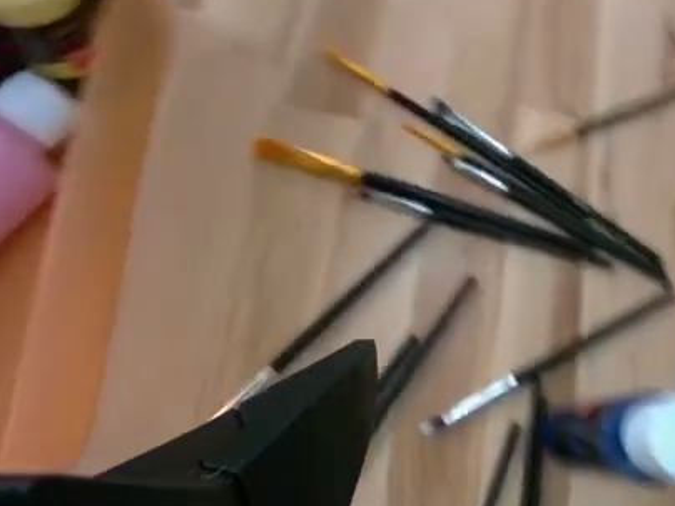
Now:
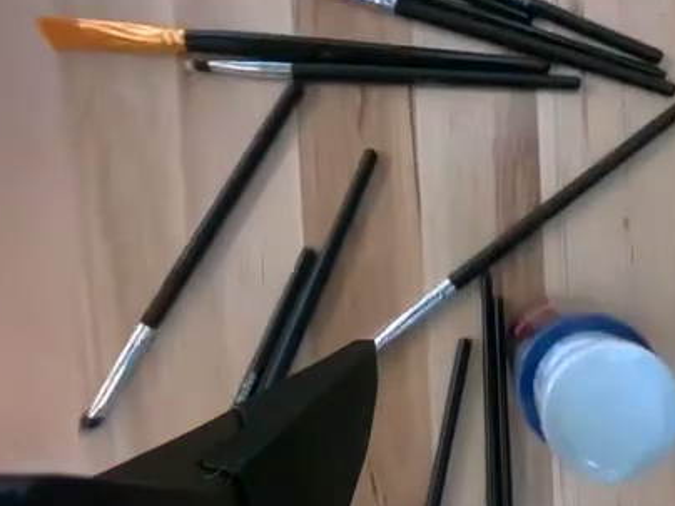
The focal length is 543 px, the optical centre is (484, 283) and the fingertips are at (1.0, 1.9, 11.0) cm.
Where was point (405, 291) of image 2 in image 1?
[476, 383]
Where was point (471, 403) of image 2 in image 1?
[513, 478]
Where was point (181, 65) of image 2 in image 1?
[346, 189]
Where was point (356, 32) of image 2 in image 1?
[470, 197]
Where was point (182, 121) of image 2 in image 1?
[337, 226]
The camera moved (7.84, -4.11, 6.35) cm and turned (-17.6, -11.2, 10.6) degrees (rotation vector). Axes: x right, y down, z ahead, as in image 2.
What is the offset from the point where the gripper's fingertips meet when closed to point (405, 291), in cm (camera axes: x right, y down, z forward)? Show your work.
In image 1: (476, 383)
Lens distortion: small
Without the rotation = (476, 383) rotated by (17.6, 11.2, -10.6) degrees = (586, 205)
Shift in x = 586 - 405 = 181 px
Pixels from centre = 586 - 484 = 102 px
Depth = (focal length × move right - pixels from centre × move ahead) / shift = (543 × 7.84 - 102 × 6.35) / 181 = (4257.12 - 647.7) / 181 = 3609.42 / 181 = 19.9 cm
Right of the camera = (x - centre x) × depth / focal length = (405 - 484) × 19.9 / 543 = -2.9 cm
Down from the camera = (y - centre y) × depth / focal length = (291 - 283) × 19.9 / 543 = 0.3 cm
Offset = (right, down, depth) - fingertips = (-2.9, 0.3, 19.9) - (1.0, 1.9, 11.0) = (-3.9, -1.6, 8.9) cm
Between the fingers? no
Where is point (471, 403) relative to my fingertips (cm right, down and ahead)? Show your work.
In image 1: (513, 478)
Lens distortion: small
Without the rotation = (513, 478) rotated by (17.6, 11.2, -10.6) degrees = (637, 289)
Shift in x = 637 - 471 = 166 px
Pixels from centre = 637 - 484 = 153 px
Depth = (focal length × move right - pixels from centre × move ahead) / shift = (543 × 7.84 - 153 × 6.35) / 166 = (4257.12 - 971.55) / 166 = 3285.57 / 166 = 19.8 cm
Right of the camera = (x - centre x) × depth / focal length = (471 - 484) × 19.8 / 543 = -0.5 cm
Down from the camera = (y - centre y) × depth / focal length = (403 - 283) × 19.8 / 543 = 4.4 cm
Offset = (right, down, depth) - fingertips = (-0.5, 4.4, 19.8) - (1.0, 1.9, 11.0) = (-1.5, 2.5, 8.8) cm
Between the fingers? no
